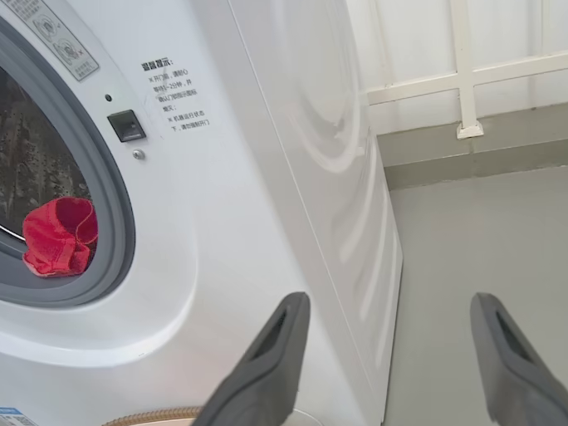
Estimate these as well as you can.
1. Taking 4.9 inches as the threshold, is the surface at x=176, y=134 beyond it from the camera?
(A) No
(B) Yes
B
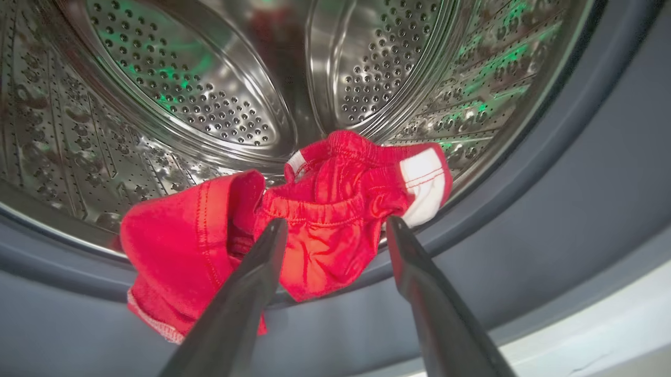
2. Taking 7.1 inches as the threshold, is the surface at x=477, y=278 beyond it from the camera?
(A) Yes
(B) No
B
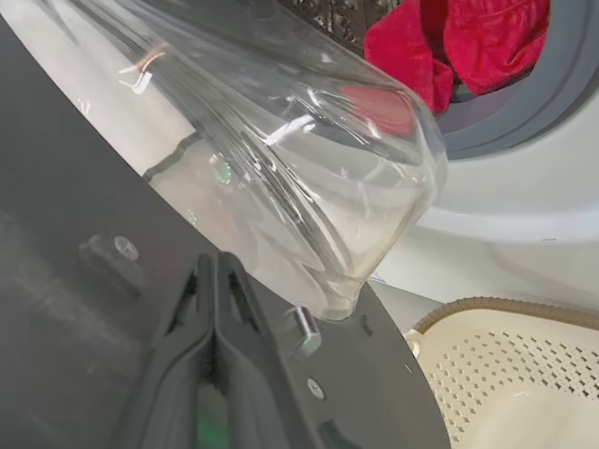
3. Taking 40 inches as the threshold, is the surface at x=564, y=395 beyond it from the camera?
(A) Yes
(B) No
B
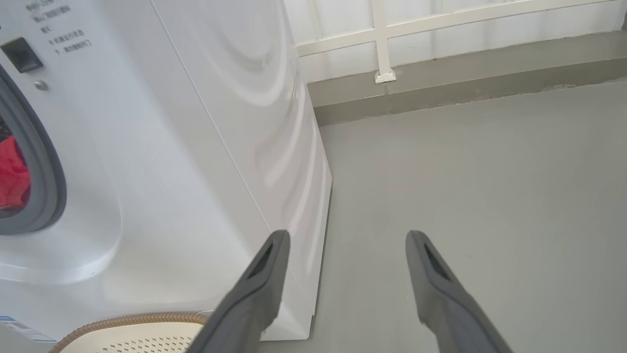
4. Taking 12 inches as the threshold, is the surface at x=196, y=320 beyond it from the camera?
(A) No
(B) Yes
B
